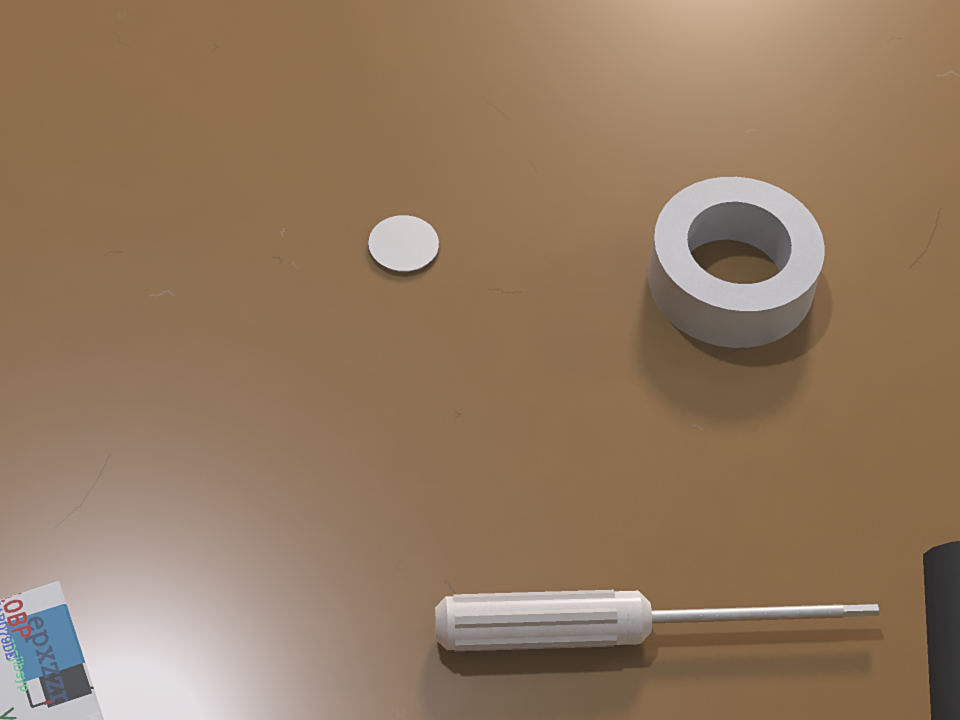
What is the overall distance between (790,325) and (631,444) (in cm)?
6.5

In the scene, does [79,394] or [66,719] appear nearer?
[66,719]

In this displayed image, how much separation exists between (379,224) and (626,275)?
0.260 ft

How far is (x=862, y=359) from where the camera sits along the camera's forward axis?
0.634 metres

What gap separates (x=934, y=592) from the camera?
0.432 m

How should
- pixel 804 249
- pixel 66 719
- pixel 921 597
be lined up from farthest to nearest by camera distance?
pixel 804 249 > pixel 921 597 > pixel 66 719

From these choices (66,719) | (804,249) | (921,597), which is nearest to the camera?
(66,719)

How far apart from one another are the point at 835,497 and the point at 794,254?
7.7 centimetres

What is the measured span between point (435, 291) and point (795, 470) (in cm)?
12.3

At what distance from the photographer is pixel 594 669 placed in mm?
571

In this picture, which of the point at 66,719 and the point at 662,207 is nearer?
the point at 66,719

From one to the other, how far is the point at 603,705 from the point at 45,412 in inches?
7.31

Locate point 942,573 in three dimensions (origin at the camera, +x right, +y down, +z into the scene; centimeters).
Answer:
(9.6, 4.4, 43.1)

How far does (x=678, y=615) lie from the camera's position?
1.872ft

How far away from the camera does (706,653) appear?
575mm

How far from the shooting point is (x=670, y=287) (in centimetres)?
62.8

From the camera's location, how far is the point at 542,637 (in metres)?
0.564

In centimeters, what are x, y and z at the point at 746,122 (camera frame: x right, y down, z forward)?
(8.8, -7.9, 68.7)

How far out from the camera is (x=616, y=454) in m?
0.611

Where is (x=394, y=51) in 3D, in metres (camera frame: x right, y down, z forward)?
(-0.029, -0.104, 0.699)

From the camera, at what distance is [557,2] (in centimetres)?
71.5

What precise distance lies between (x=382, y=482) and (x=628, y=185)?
5.39 inches

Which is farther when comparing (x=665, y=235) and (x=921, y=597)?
(x=665, y=235)
